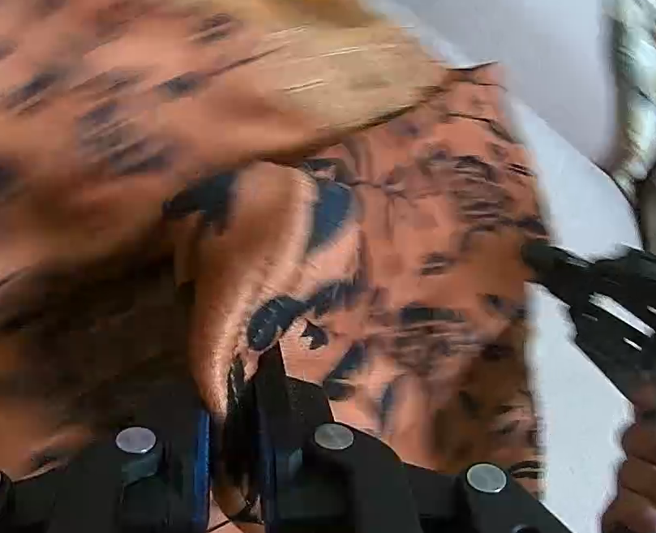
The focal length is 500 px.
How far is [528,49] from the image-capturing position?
1.909 ft

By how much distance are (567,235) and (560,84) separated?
0.254 m

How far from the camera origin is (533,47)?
583 mm

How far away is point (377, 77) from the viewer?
0.336m

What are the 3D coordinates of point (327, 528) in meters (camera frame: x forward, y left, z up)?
(0.069, -0.002, -0.040)

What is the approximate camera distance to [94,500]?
0.059 meters

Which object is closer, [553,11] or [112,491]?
[112,491]

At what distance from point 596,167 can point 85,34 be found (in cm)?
79.1

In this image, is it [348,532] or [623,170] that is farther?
[623,170]

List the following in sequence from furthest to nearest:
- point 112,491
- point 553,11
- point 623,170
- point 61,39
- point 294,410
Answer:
point 623,170 → point 553,11 → point 61,39 → point 294,410 → point 112,491

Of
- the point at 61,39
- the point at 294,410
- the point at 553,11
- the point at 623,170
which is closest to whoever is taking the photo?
the point at 294,410

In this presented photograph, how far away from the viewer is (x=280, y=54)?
26.4 centimetres

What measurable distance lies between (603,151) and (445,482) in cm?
82.9

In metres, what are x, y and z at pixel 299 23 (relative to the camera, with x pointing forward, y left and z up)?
(0.295, 0.014, 0.155)

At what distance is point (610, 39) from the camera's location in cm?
60.3

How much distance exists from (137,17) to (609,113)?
0.738 meters

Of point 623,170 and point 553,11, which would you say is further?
point 623,170

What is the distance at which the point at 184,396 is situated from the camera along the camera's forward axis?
0.089 meters

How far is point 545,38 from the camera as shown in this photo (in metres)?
0.577

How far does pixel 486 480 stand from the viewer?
0.072 meters

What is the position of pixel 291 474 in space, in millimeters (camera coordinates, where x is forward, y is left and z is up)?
(74, 5, -33)

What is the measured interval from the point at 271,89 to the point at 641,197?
0.839 m

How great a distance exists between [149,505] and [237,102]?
7.86 inches
